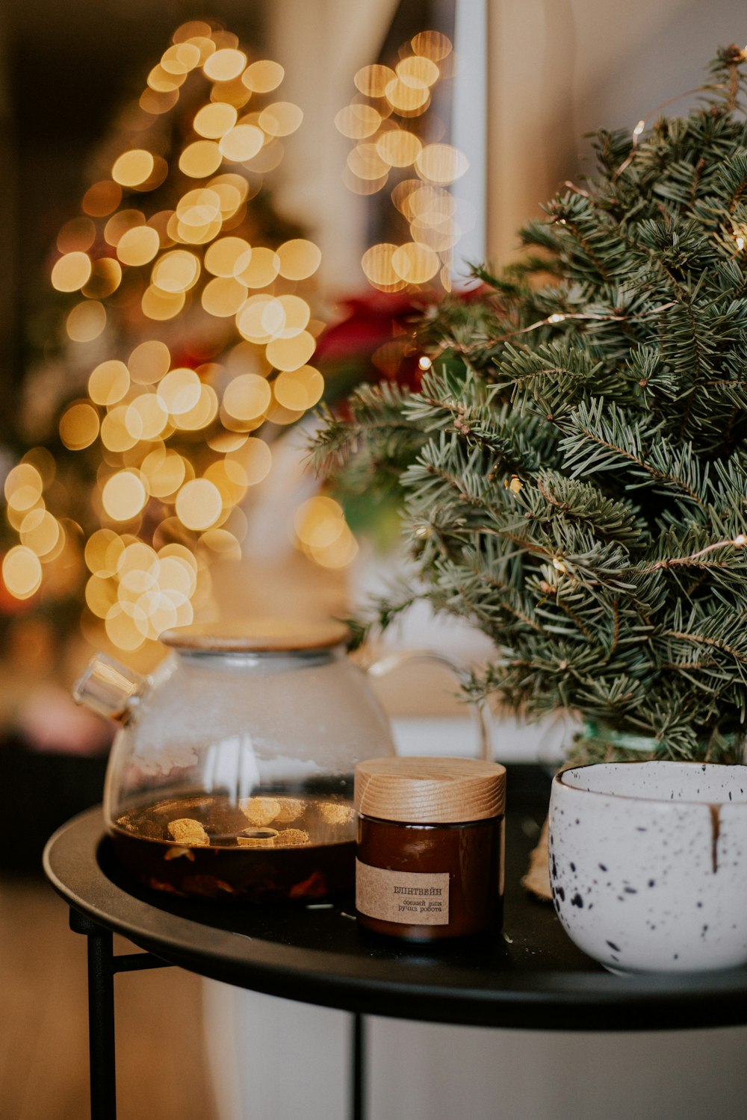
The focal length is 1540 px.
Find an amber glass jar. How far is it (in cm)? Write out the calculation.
Pixel: (430, 846)
Edges: (428, 758), (432, 940)
Size in pixels = √((432 − 428)² + (940 − 758)²) = 182 px
Real size ≈ 8.3 cm
Distance from the camera = focal length × real size ÷ size in pixels = 1540 × 8.3 ÷ 182 = 70.2 cm
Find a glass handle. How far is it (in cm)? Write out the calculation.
Pixel: (455, 670)
Edges: (394, 651), (491, 747)
Size in pixels = √((491 − 394)² + (747 − 651)²) = 136 px
Real size ≈ 7.9 cm
Distance from the camera = focal length × real size ÷ size in pixels = 1540 × 7.9 ÷ 136 = 89.5 cm
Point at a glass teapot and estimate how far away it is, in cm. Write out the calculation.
Pixel: (237, 761)
Edges: (170, 891), (309, 624)
Size in pixels = √((309 − 170)² + (891 − 624)²) = 301 px
Real size ≈ 15.6 cm
Distance from the camera = focal length × real size ÷ size in pixels = 1540 × 15.6 ÷ 301 = 79.8 cm
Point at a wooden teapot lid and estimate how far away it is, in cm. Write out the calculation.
Pixel: (257, 635)
Edges: (160, 638), (349, 633)
Size in pixels = √((349 − 160)² + (638 − 633)²) = 189 px
Real size ≈ 10.0 cm
Distance from the camera = focal length × real size ÷ size in pixels = 1540 × 10.0 ÷ 189 = 81.5 cm
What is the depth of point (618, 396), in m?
0.736
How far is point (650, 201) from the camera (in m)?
0.787
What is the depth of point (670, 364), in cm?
71.8
